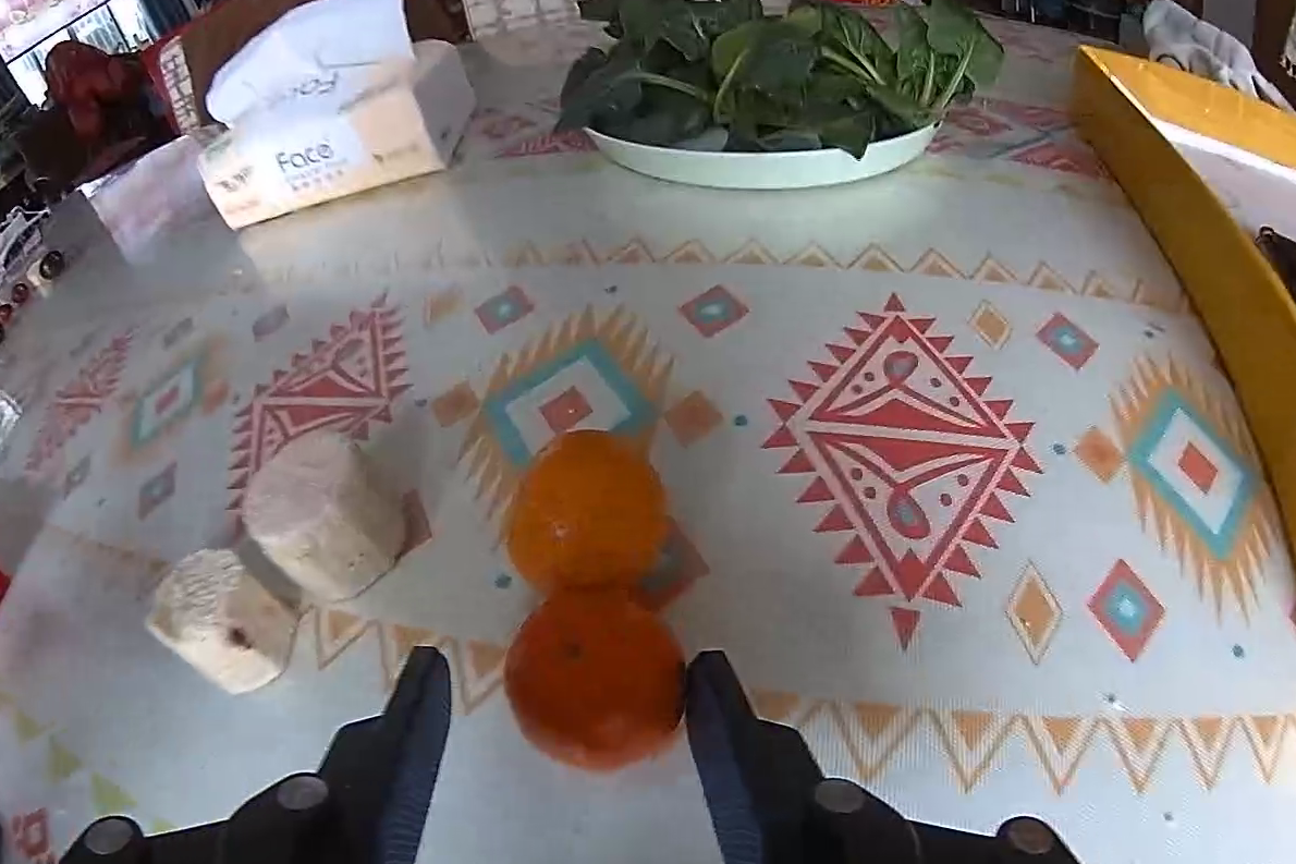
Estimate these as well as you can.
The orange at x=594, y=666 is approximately 3.1 cm in width.
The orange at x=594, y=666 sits 11.0 cm from the camera.
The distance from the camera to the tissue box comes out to 29.8 cm.
